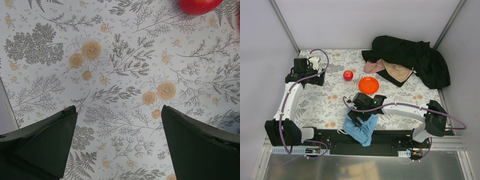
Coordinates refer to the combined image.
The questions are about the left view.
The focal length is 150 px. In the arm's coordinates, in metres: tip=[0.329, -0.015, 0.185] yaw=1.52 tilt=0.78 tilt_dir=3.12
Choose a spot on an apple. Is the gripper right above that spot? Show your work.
Apple: pixel (197, 5)
Going straight down, the gripper lands at: (122, 91)
Error right in the picture: about 0.125 m
Error up in the picture: about 0.149 m
Picture right, in the arm's axes = (cos(yaw), sin(yaw)) = (cos(1.52), sin(1.52)) = (0.051, 0.999)
Picture up, in the arm's axes = (-sin(yaw), cos(yaw)) = (-0.999, 0.051)
Move = error right * picture right + error up * picture up = 0.125 * (0.051, 0.999) + 0.149 * (-0.999, 0.051) = (-0.142, 0.132) m
Target = tip + move = (0.329, -0.015) + (-0.142, 0.132) = (0.187, 0.117) m
Distance to move = sqrt((-0.142)^2 + 0.132^2) = 0.194 m
Lined up (within 0.02 m)? 0.194 >= 0.02, so no
